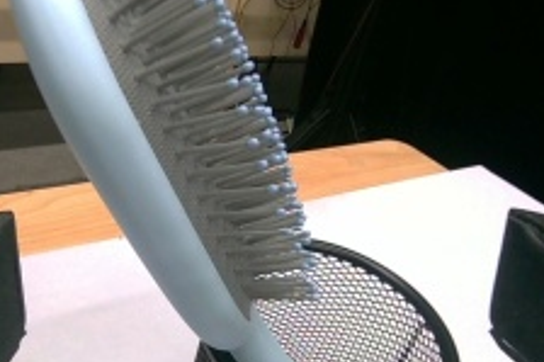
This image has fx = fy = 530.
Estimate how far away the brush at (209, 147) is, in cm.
11.0
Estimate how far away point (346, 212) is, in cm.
42.7
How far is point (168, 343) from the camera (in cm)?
28.3
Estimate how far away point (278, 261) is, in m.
0.129
